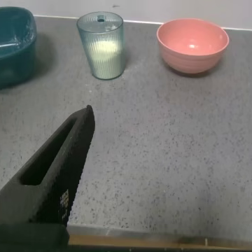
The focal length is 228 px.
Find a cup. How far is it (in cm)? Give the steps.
Position in the image: (101, 45)
Endpoints: (85, 51), (123, 38)
Span in the image = √((123 − 85)² + (51 − 38)²) = 40 px
Physical span ≈ 7.6 cm
Depth = focal length × physical span / span in the image = 228 × 7.6 / 40 = 43.3 cm
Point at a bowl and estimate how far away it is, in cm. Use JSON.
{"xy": [192, 45], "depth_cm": 53.0}
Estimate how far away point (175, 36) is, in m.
0.516
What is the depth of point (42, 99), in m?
0.435
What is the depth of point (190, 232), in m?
0.291
